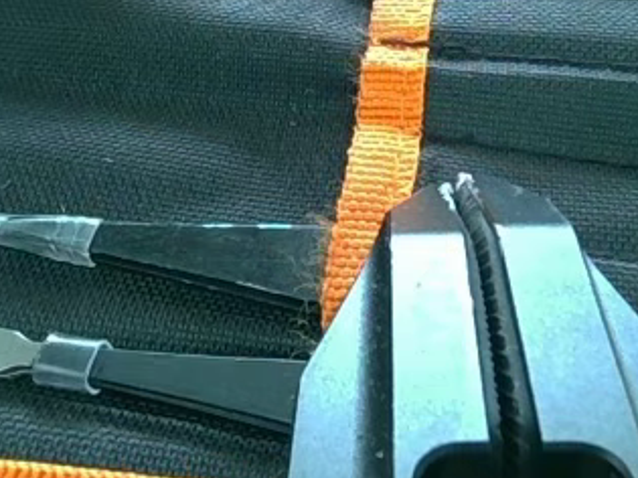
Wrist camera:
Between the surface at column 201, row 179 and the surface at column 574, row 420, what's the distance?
Straight line: 7.0 cm.
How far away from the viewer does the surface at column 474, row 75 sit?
The camera is 11.7 cm from the surface at column 474, row 75.
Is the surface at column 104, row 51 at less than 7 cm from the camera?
nope
